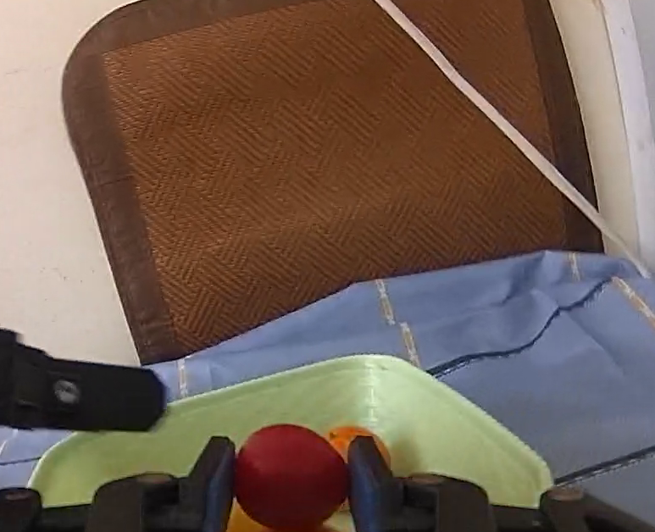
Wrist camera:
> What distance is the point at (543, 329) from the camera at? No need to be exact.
It's about 406 mm away.
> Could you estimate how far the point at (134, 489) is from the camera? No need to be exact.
Approximately 89 mm.
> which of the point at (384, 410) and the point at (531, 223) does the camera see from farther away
Looks like the point at (531, 223).
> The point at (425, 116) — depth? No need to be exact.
It's 464 mm away.
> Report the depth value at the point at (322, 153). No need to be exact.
Its depth is about 464 mm.
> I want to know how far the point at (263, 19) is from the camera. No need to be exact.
The depth is 430 mm.
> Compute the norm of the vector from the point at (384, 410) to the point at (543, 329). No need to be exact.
Estimated: 172 mm.
